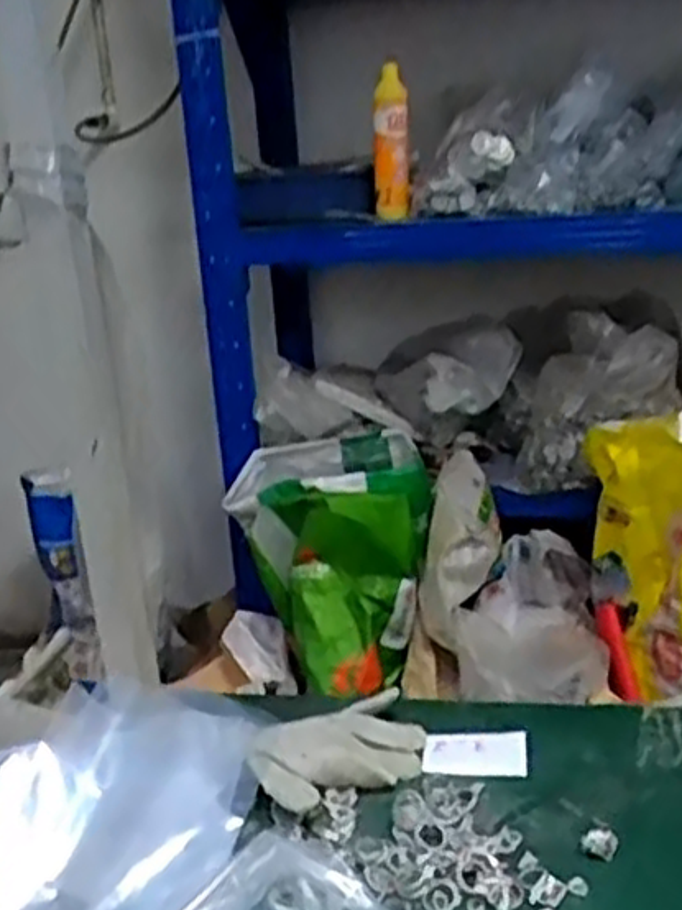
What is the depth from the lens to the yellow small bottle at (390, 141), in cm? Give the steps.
Edge pixels: (389, 60), (391, 221)
Real size across the view ≈ 28.4 cm
Size in the image = √((391 − 389)² + (221 − 60)²) = 161 px
Focal length ≈ 1060 px
Distance from the camera = focal length × real size ÷ size in the image = 1060 × 28.4 ÷ 161 = 187.0 cm
